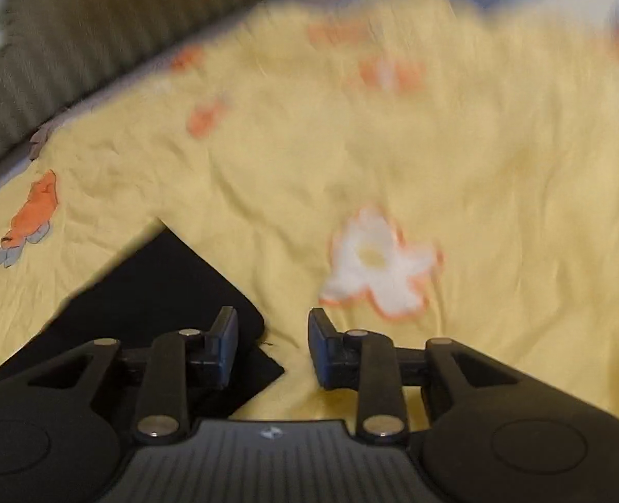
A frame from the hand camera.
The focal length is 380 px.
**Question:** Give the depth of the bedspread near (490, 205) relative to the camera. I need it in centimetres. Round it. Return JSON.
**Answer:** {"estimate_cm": 19}

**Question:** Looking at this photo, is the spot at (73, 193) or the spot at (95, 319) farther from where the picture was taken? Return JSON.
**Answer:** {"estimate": "spot at (73, 193)"}

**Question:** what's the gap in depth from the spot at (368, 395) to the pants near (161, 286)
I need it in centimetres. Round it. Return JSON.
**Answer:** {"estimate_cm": 15}

